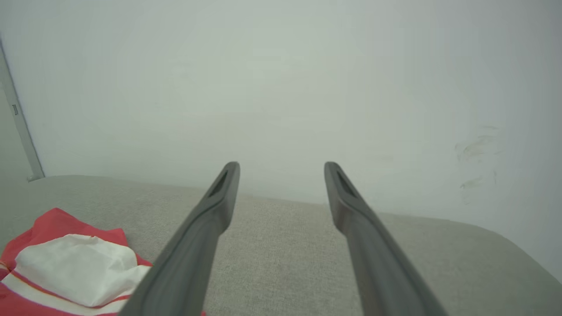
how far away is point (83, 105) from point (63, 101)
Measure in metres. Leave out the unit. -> 0.088
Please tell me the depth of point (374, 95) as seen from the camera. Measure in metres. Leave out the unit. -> 0.507
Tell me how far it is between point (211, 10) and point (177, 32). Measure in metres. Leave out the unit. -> 0.110
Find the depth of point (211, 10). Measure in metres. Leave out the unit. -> 0.521
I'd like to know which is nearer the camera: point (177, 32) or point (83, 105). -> point (177, 32)
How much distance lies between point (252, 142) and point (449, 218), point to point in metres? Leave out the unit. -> 0.571
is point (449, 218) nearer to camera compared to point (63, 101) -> yes
